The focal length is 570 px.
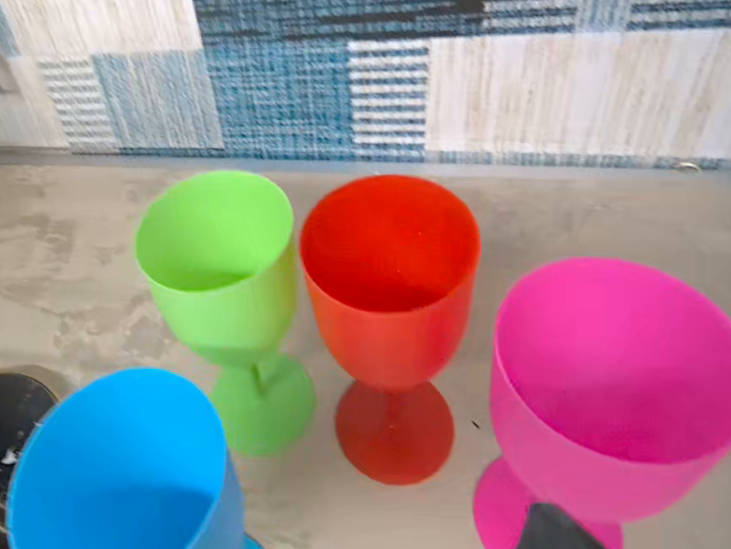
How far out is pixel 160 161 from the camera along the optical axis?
0.60 meters

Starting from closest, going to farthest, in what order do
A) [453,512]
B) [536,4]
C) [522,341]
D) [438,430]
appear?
[522,341] < [453,512] < [438,430] < [536,4]

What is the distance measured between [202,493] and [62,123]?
1.616 ft

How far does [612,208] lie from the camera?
519mm

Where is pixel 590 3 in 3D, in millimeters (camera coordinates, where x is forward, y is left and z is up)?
(476, -168, 198)

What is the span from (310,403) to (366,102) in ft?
0.92

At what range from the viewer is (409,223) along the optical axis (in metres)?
0.32

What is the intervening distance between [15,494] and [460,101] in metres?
0.46

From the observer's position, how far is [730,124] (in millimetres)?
538

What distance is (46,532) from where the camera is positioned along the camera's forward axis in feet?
0.71

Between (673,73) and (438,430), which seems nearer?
(438,430)

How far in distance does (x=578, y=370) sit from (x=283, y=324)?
14.1 centimetres

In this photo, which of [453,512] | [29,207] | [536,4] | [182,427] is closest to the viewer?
[182,427]

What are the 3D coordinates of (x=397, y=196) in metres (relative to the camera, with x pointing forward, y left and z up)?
(0.308, -0.014, 0.039)

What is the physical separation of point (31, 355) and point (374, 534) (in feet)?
0.97

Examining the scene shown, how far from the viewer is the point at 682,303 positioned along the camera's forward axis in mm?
260

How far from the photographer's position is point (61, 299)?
1.549 ft

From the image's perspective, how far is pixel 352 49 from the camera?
518mm

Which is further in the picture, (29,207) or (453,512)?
(29,207)

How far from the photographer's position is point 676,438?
268 millimetres

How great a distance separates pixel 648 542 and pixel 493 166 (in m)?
0.30

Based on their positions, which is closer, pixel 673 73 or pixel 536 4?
pixel 536 4

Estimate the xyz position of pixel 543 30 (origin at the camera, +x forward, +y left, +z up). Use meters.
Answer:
(0.494, -0.139, 0.187)
